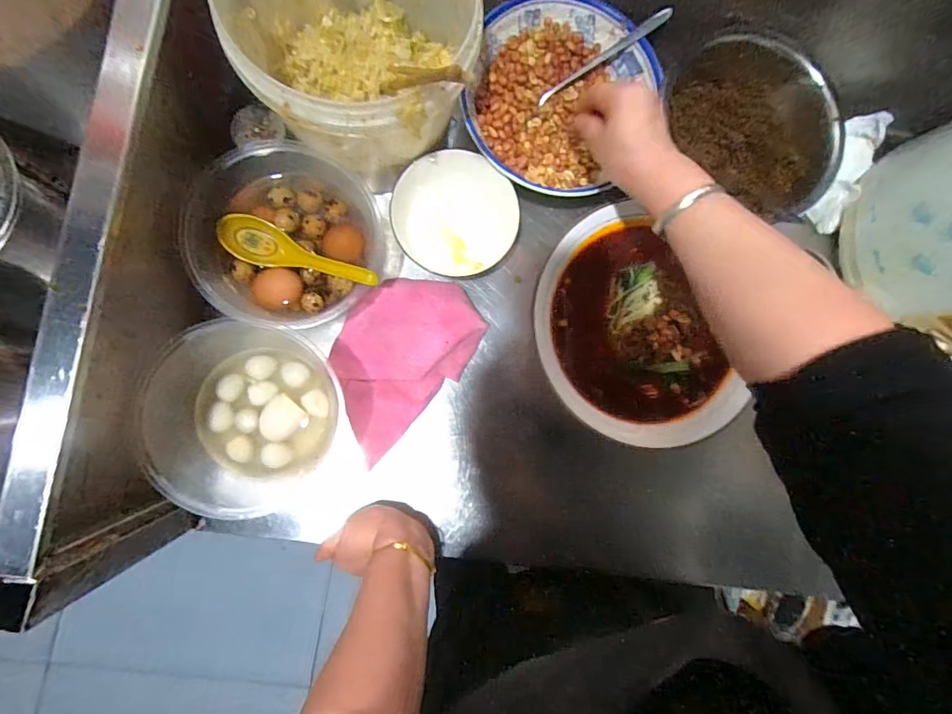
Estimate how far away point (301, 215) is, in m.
0.397
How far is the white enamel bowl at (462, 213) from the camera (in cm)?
48.7
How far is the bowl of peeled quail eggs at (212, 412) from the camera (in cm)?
43.0
